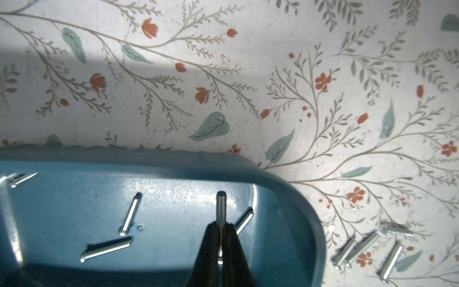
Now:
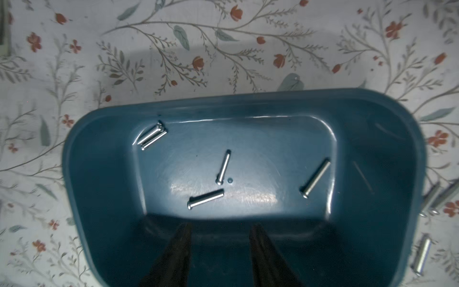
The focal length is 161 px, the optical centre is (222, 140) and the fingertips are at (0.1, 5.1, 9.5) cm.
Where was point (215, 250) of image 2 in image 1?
out of view
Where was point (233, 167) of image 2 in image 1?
[144, 212]
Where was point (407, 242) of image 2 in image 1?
out of view
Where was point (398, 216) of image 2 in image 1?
out of view
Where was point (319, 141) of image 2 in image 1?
[242, 192]
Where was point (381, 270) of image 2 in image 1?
out of view
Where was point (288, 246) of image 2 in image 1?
out of view
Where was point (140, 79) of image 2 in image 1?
[13, 91]
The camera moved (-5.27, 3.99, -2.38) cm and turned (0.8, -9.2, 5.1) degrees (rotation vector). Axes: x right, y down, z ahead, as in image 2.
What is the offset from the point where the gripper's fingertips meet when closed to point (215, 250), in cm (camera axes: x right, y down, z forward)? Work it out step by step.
In image 1: out of view, so can't triangulate
Depth by eye ≈ 18.2 cm
Right of the camera ≈ -0.8 cm
Down from the camera ≈ 11.6 cm
From the fingertips = (right, down, depth) - fingertips = (-0.8, 11.6, 18.2) - (0.1, 5.1, 9.5) = (-0.9, 6.5, 8.7) cm
Between the fingers? no
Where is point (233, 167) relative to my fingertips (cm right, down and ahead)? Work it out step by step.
In image 1: (144, 212)
Lens distortion: small
With the camera's turn undone = (144, 212) rotated by (-0.8, 9.2, -5.1) degrees = (180, 216)
Shift in x = 180 - 233 = -53 px
Pixels from centre = 180 - 222 = -42 px
Depth = (focal length × move right - pixels from centre × move ahead) / shift = (161 × (-5.27) - (-42) × (-2.38)) / (-53) = (-848.47 - 99.96) / (-53) = -948.43 / (-53) = 17.9 cm
Right of the camera ≈ 1.2 cm
Down from the camera ≈ 2.7 cm
From the fingertips = (right, down, depth) - fingertips = (1.2, 2.7, 17.9) - (0.1, 5.1, 9.5) = (1.1, -2.4, 8.4) cm
Between the fingers? no
